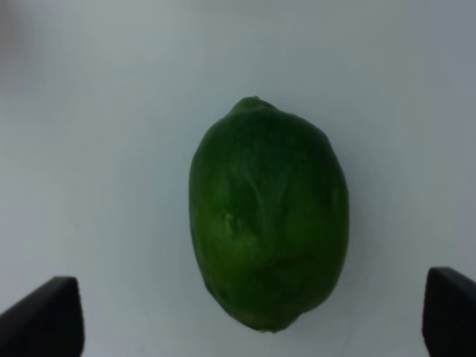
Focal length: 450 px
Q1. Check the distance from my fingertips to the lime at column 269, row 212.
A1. 3 centimetres.

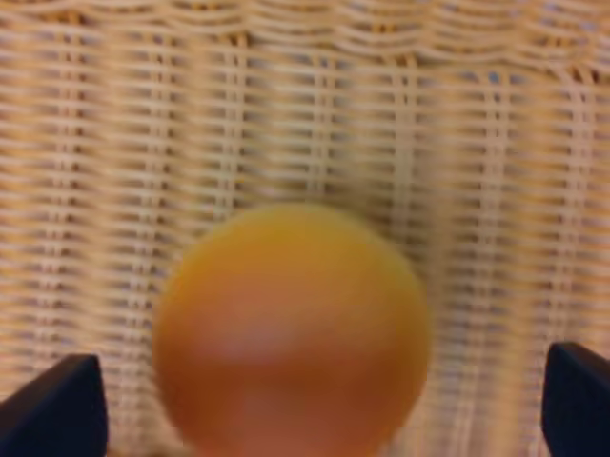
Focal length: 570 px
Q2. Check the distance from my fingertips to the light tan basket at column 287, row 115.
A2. 8 centimetres.

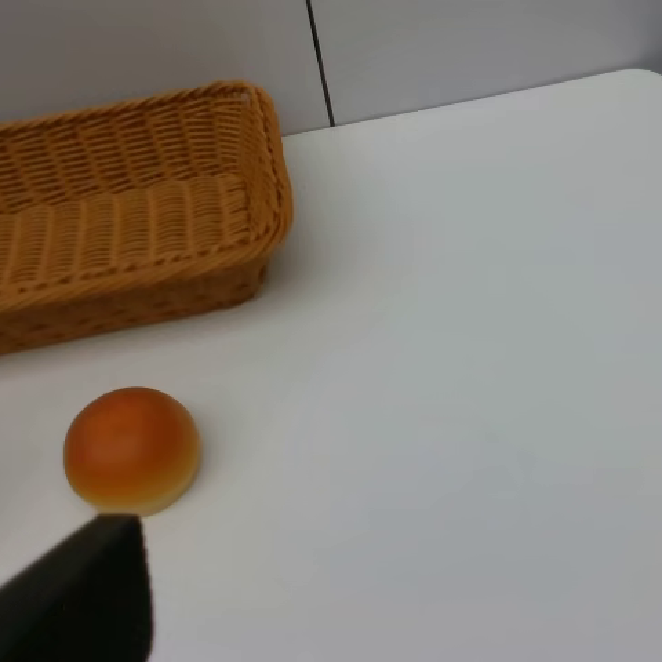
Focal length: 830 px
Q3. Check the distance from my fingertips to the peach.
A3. 33 centimetres.

